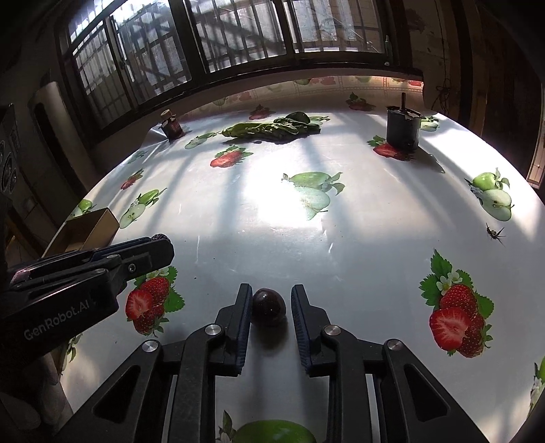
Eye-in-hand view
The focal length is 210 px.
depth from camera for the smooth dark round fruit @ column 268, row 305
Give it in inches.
5.0 in
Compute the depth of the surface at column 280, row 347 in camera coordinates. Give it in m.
0.121 m
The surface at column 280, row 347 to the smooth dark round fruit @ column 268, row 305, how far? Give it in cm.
3.0 cm
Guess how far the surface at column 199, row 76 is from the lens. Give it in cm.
103.9 cm
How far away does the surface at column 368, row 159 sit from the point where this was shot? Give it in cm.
24.8 cm
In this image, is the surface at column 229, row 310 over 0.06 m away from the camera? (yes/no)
yes
